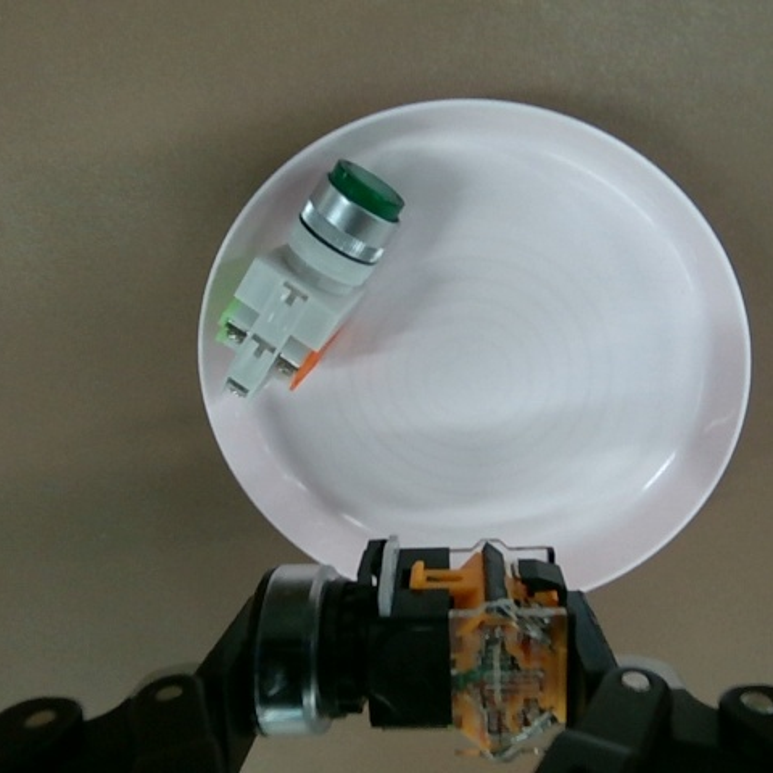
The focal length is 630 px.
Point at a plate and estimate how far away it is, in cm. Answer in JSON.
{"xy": [535, 377], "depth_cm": 22.3}
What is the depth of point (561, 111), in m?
0.19
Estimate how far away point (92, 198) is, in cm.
21.3
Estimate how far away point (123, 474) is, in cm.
25.9
